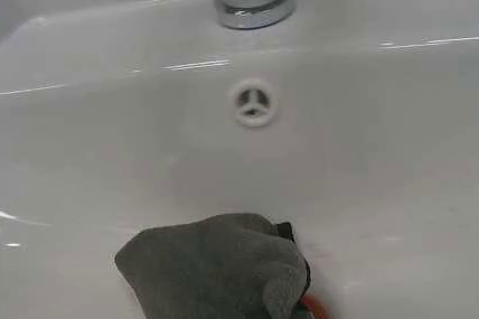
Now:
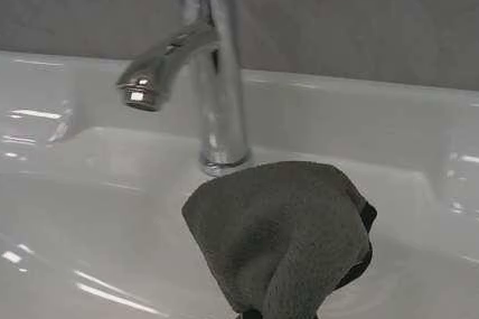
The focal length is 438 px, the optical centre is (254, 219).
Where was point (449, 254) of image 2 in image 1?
out of view
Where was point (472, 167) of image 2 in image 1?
out of view
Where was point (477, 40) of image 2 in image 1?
out of view
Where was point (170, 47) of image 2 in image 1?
out of view
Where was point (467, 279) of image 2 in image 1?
out of view
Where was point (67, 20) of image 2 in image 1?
out of view
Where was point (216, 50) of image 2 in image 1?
out of view
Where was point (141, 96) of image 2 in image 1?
out of view
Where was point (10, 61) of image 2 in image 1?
out of view
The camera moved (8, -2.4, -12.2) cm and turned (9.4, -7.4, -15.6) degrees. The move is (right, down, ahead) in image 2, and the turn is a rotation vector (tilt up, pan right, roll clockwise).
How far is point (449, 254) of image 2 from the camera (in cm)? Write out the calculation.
In image 1: out of view, so can't triangulate
Estimated depth: about 31.0 cm
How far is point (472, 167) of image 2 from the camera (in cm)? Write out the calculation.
In image 1: out of view, so can't triangulate
Estimated depth: about 35.1 cm
